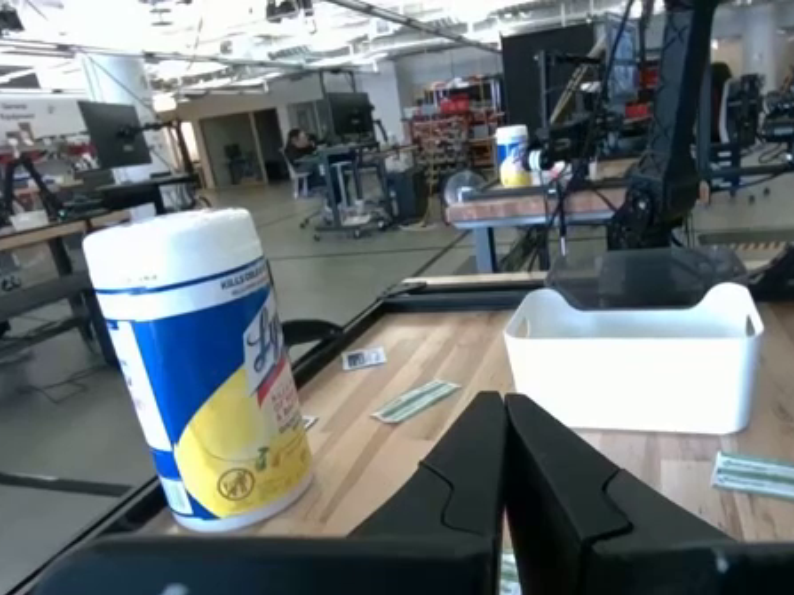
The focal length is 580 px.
Input: How far in the gripper's pointing direction does the green-and-white strip packet located at column 771, row 478 lie beyond the fingertips in m? Roughly is fine. Digits only.
Output: 0.22
Input: Determine the lateral and vertical displacement of the end effector required to align it with the green-and-white strip packet located at column 771, row 478 in the gripper frame. Report lengths in m. Roughly is fine.
Output: right: 0.19, then down: 0.17
